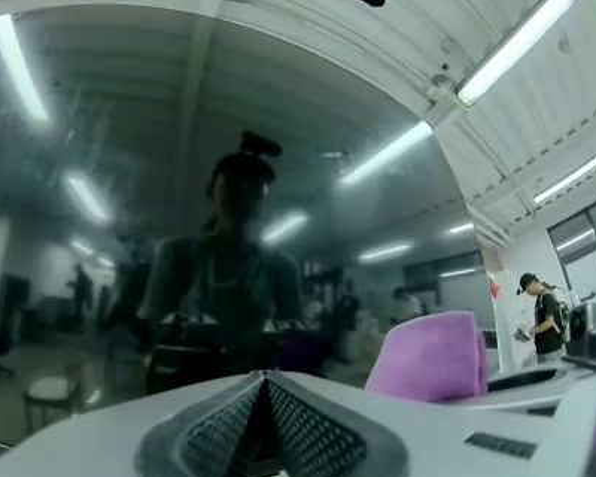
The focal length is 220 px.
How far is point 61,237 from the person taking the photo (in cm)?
12.6

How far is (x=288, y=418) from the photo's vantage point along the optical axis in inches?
3.18

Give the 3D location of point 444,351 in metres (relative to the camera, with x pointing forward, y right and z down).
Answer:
(0.115, 0.089, 0.063)

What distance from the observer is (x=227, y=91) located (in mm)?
271

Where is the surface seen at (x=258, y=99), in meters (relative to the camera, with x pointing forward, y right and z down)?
(0.293, -0.050, -0.199)

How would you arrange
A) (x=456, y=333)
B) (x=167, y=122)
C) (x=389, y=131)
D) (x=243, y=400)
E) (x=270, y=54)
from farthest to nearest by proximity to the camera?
(x=389, y=131) > (x=270, y=54) > (x=167, y=122) > (x=456, y=333) > (x=243, y=400)

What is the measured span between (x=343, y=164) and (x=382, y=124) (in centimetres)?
20.9

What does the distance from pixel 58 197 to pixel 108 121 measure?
0.326 feet

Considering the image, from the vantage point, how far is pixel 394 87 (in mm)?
1644

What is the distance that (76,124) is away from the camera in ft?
0.492

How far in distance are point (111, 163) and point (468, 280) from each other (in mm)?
629

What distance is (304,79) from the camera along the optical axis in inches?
14.77

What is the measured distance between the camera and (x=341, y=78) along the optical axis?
45.8 centimetres

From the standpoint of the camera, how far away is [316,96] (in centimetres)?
36.9

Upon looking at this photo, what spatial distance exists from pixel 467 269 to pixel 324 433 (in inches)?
20.82

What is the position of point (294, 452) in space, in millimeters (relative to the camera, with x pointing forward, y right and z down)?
(70, 2, 88)

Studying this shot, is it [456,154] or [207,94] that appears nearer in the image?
[207,94]

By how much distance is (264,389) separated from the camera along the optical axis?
3.67 inches

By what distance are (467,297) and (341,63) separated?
1.744 m

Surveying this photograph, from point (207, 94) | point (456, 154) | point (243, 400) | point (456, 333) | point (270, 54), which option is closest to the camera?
point (243, 400)

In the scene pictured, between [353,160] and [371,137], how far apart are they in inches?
3.91

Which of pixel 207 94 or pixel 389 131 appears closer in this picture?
pixel 207 94

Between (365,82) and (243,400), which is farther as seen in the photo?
(365,82)
